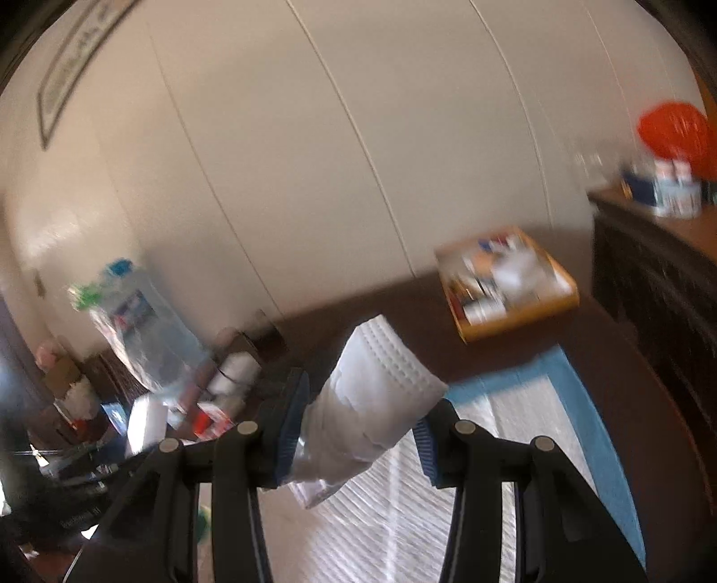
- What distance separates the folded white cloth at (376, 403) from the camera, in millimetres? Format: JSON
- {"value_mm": 92}
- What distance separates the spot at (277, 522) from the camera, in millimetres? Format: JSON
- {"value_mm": 244}
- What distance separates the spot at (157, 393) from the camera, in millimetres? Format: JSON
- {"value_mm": 723}
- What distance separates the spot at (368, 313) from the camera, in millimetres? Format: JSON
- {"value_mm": 575}
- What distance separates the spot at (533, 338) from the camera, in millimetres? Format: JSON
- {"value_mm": 327}
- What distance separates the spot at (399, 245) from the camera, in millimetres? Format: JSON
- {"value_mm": 634}
